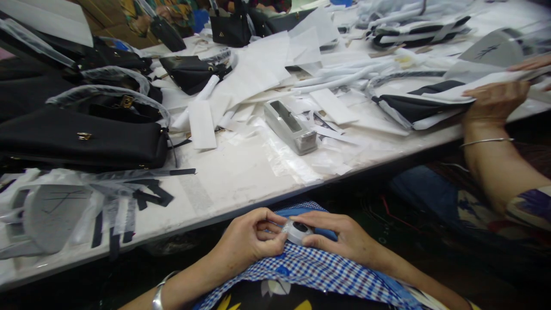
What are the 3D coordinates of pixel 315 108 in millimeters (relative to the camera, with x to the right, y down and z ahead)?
(148, -211, 451)

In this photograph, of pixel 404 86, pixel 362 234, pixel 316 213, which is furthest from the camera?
pixel 404 86

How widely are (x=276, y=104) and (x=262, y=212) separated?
36.9cm

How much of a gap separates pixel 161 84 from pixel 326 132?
2.541 ft

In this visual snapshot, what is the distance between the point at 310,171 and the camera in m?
0.35

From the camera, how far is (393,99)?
0.39m

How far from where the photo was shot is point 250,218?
211 millimetres

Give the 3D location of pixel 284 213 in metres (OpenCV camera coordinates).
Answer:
(0.036, 0.220, 0.383)

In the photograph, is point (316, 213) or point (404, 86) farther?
point (404, 86)

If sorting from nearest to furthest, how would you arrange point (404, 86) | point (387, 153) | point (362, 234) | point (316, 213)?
point (362, 234), point (316, 213), point (387, 153), point (404, 86)

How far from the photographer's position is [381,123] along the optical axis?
407 millimetres

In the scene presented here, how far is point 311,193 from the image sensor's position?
942mm

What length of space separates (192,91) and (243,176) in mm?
494

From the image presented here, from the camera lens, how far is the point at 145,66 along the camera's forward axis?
0.74m

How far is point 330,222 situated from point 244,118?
0.44 meters

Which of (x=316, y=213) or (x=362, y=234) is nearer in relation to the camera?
(x=362, y=234)

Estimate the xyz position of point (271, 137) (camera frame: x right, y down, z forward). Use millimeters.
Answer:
(-2, -78, 429)

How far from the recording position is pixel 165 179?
40.9cm

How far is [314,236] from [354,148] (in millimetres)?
311

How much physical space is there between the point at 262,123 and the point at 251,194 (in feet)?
1.02

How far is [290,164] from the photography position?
37.3cm

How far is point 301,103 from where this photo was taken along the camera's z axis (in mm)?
459

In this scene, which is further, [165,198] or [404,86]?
[404,86]
